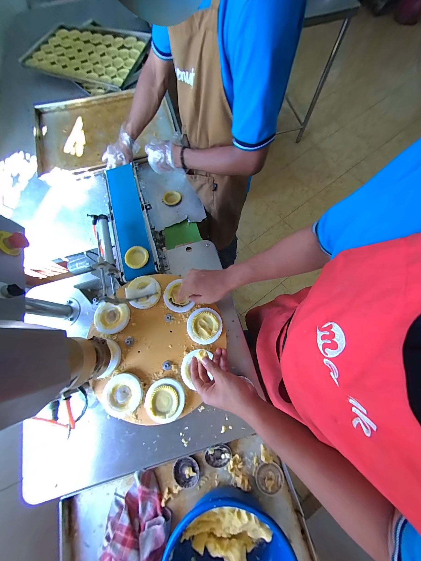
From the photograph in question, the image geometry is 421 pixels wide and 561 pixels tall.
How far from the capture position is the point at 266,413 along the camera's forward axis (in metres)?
0.34

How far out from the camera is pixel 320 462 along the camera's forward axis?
0.933 feet

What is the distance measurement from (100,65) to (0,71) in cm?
54.9

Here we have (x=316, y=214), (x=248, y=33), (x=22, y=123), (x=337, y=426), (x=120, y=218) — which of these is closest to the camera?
(x=337, y=426)

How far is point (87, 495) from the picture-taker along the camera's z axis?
1.729 feet

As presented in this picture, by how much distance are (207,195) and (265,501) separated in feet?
3.04

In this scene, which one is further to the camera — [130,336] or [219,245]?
[219,245]

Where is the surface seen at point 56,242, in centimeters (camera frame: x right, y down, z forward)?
(-62.9, -15.5, 77.6)

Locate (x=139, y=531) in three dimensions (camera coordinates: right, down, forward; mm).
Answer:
(-182, 647, 489)

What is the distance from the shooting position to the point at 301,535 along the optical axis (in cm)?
48.4

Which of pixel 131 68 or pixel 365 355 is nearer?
pixel 365 355

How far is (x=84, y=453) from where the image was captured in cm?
51.4

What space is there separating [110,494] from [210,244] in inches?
31.11

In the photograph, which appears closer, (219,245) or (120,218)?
(120,218)

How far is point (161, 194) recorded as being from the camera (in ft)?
2.59

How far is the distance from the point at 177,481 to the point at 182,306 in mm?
485

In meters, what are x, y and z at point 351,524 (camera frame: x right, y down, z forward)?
(0.186, 0.323, 0.251)

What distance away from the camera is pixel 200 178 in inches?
25.69

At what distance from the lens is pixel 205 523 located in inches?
18.44

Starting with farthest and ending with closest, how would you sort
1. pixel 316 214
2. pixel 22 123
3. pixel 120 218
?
pixel 316 214 → pixel 22 123 → pixel 120 218

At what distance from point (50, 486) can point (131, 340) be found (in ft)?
1.37

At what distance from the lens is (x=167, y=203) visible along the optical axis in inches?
30.06

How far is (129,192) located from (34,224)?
1.509 feet
